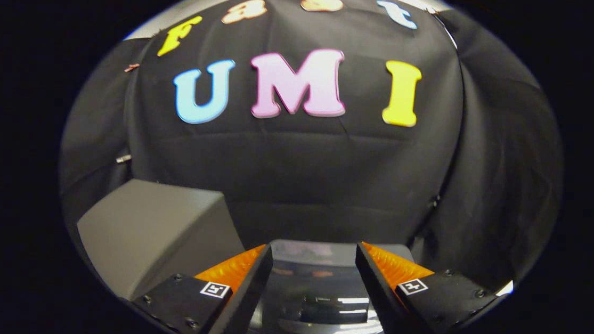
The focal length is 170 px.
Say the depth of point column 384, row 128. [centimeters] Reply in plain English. Looking through the camera, point column 384, row 128 is about 63.2 cm away.
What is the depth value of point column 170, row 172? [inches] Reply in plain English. The distance between the lens and point column 170, row 172 is 33.1 in.
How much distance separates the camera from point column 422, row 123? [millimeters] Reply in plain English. Point column 422, row 123 sits 593 mm from the camera.
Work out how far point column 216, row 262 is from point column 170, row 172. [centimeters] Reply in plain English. Between point column 216, row 262 and point column 170, row 172, the distance is 85.9 cm.
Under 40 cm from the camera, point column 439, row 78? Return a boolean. false
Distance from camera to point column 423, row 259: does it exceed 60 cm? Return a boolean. true
